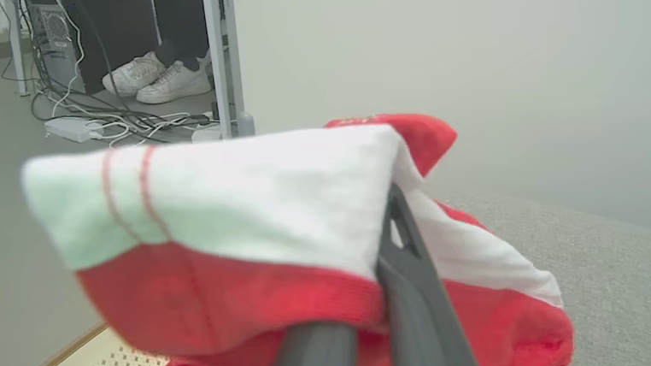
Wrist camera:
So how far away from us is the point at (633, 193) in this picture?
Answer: The scene depth at the point at (633, 193) is 63.5 cm.
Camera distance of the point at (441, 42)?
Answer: From the lens, the point at (441, 42) is about 70.2 cm away.
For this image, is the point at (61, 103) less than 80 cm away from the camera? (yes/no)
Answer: No
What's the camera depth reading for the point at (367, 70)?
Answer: The picture puts the point at (367, 70) at a depth of 80.5 cm.
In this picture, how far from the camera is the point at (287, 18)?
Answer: The z-distance from the camera to the point at (287, 18) is 84.4 cm.
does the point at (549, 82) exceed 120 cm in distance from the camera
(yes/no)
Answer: No
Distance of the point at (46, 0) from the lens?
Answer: The point at (46, 0) is at a depth of 162.7 cm.
